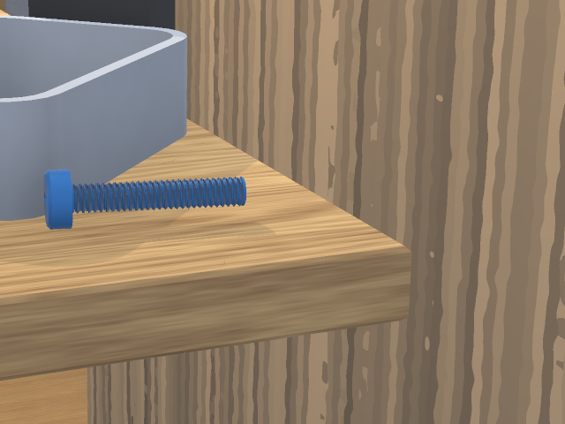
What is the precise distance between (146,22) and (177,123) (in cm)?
6.1

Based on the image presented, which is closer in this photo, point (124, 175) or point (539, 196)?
point (124, 175)

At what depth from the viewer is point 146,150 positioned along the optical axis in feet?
2.240

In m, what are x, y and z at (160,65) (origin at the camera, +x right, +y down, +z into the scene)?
(-0.056, -0.067, 0.687)

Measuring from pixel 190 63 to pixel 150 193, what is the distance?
67.3 cm

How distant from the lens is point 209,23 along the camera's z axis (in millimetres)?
1197

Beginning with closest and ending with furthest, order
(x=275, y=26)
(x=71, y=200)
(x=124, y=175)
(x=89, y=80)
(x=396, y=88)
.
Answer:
(x=71, y=200) < (x=89, y=80) < (x=124, y=175) < (x=396, y=88) < (x=275, y=26)

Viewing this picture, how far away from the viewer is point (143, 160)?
2.231 feet

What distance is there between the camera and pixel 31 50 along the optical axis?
29.89 inches

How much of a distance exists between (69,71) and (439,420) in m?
0.332

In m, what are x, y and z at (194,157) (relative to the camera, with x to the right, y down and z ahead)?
(-0.040, -0.025, 0.688)

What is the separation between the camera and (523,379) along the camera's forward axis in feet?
2.743

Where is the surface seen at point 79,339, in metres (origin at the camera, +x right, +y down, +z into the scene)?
(-0.070, 0.044, 0.519)

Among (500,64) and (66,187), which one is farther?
(500,64)

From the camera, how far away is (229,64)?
1168 millimetres

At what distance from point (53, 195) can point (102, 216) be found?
3.5cm

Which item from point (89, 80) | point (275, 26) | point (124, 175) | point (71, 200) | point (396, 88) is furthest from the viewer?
point (275, 26)

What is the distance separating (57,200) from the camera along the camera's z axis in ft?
1.857

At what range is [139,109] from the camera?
0.670m

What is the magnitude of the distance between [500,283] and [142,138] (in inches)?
10.36

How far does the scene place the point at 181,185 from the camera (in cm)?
58.5

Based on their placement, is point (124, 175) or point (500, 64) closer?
point (124, 175)

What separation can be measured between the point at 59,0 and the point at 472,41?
0.237 m
